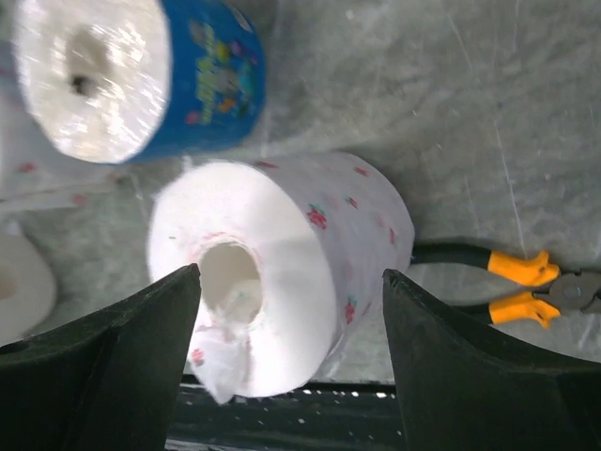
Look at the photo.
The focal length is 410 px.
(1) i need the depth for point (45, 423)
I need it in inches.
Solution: Roughly 2.5 in from the viewpoint.
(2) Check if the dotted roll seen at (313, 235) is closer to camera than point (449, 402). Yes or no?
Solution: No
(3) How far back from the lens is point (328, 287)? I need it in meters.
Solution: I'd estimate 0.161 m.
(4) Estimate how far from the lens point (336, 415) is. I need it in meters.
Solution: Roughly 0.324 m.
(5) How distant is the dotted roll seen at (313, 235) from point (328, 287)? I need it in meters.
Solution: They're about 0.021 m apart.
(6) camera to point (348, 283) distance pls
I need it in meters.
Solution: About 0.172 m.
